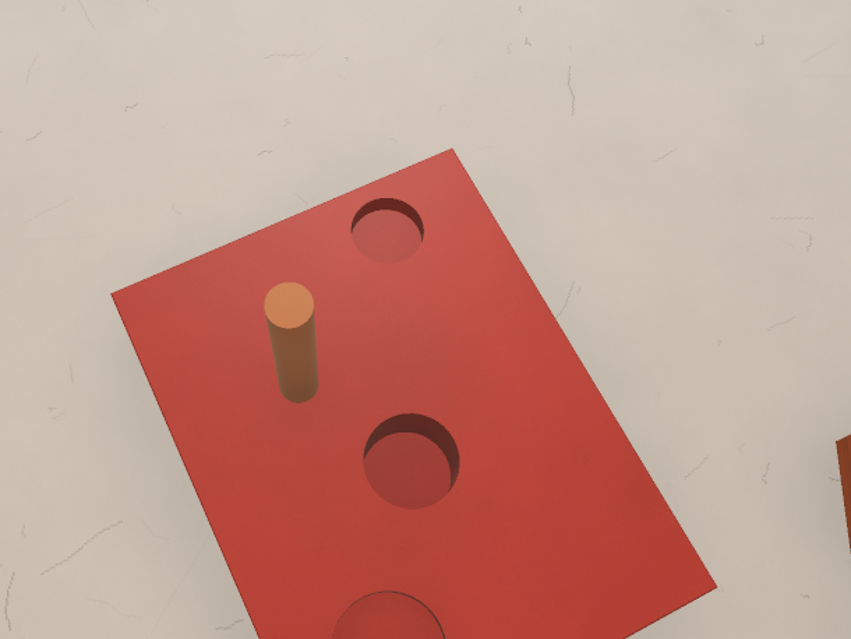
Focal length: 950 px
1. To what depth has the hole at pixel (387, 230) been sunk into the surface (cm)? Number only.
1
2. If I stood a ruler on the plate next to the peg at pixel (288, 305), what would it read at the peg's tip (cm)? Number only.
7
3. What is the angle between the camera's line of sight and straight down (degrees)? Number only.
21
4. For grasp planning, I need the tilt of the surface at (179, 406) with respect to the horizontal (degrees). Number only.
0
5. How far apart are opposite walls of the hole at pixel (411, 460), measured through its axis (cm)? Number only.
3
